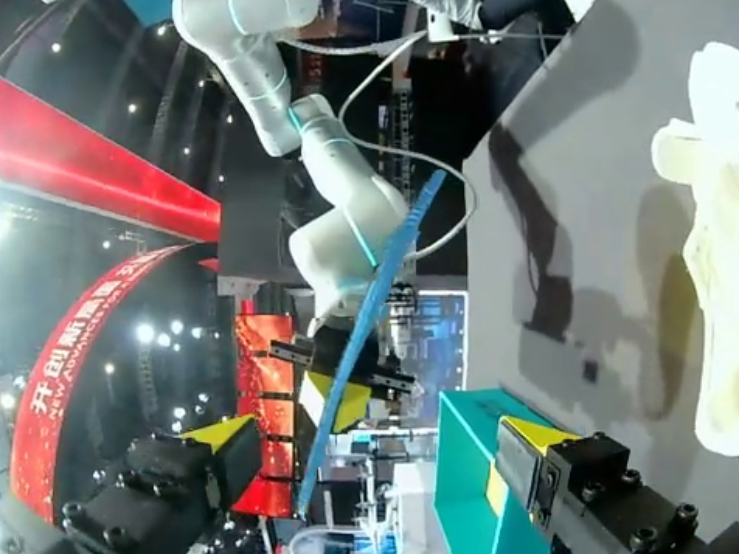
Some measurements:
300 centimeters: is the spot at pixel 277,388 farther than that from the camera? yes
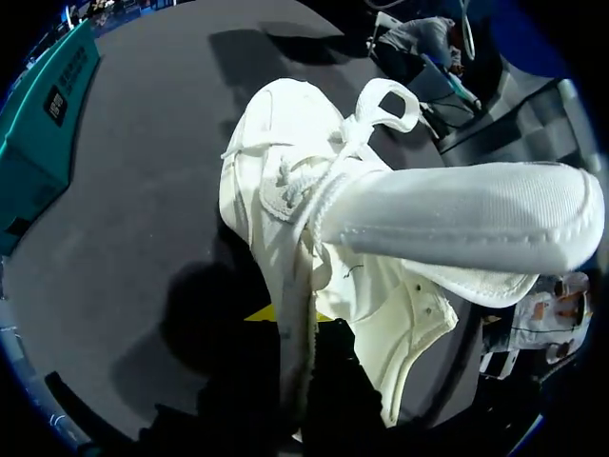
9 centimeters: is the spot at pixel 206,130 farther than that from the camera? yes
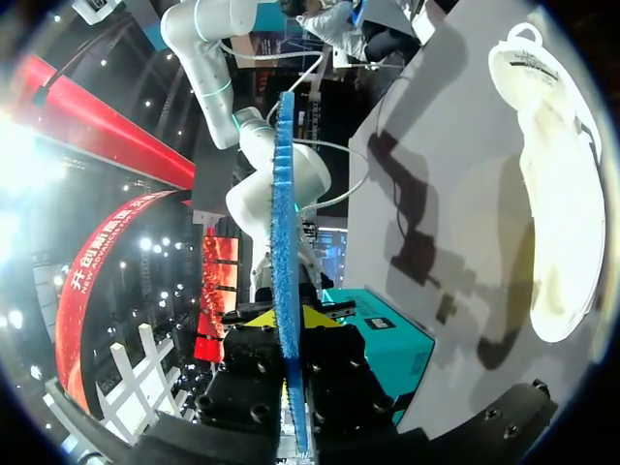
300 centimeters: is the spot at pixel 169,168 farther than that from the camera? yes
